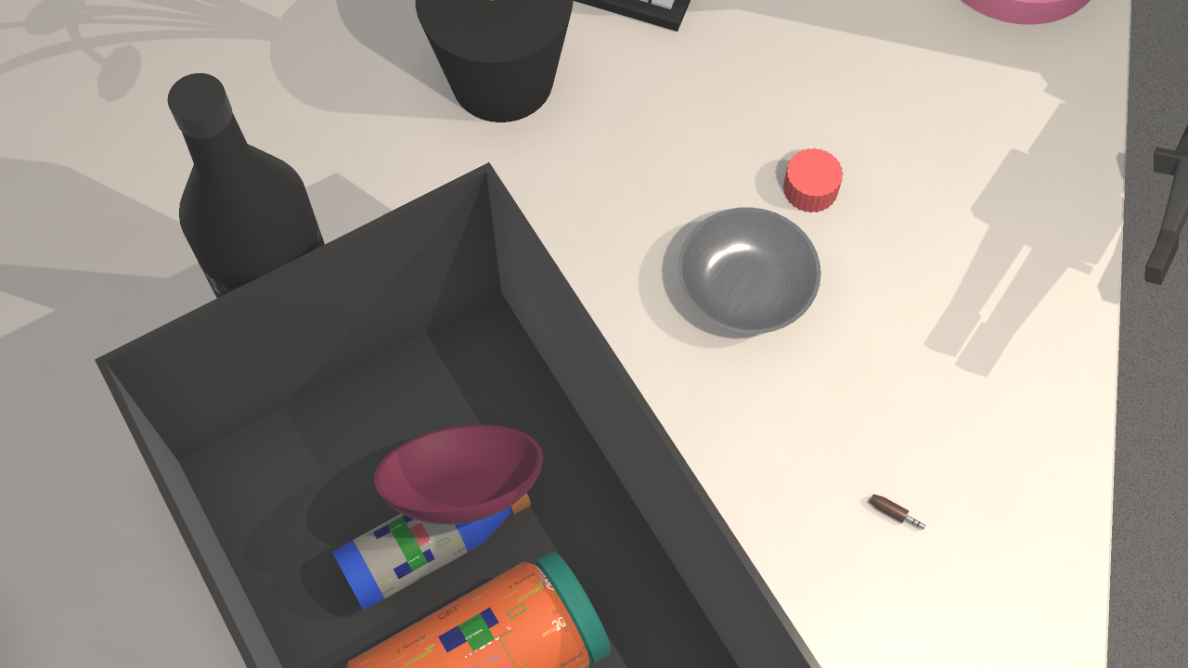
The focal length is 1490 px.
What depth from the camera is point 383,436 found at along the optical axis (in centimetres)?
101.8

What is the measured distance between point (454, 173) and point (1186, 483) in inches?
46.07

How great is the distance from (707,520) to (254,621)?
0.30 meters

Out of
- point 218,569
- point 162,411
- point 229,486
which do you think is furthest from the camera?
point 229,486

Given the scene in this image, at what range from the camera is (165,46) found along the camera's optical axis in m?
1.16

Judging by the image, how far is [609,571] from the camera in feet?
3.21

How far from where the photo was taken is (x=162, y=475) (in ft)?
2.74

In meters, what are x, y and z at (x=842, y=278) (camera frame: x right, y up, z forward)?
(0.179, 0.040, 1.073)

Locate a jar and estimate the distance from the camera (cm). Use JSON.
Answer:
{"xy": [503, 626], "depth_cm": 88.3}

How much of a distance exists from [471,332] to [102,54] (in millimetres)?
379

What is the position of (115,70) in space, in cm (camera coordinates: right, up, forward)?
(-36.8, 20.3, 114.9)

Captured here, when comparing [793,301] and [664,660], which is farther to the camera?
[793,301]

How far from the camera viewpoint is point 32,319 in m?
1.06

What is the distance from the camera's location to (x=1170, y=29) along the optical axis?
7.063 ft

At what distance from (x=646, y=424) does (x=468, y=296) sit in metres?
0.23

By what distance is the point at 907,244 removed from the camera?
1.08 m

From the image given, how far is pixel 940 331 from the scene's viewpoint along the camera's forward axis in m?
1.05

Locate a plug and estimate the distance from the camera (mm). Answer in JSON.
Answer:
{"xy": [894, 510], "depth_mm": 990}

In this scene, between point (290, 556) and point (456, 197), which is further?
point (290, 556)
